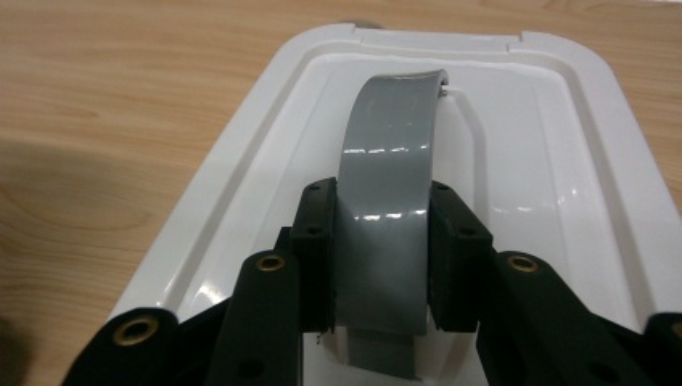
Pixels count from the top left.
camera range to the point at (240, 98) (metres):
0.217
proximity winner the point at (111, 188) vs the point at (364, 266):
point at (364, 266)
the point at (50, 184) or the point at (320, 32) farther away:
point at (320, 32)
